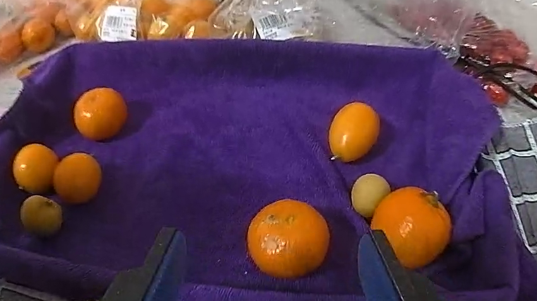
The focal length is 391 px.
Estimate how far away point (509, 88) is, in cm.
28.9
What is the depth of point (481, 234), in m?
0.187
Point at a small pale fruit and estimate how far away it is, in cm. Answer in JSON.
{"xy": [370, 194], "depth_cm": 21.5}
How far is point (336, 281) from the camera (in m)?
0.198
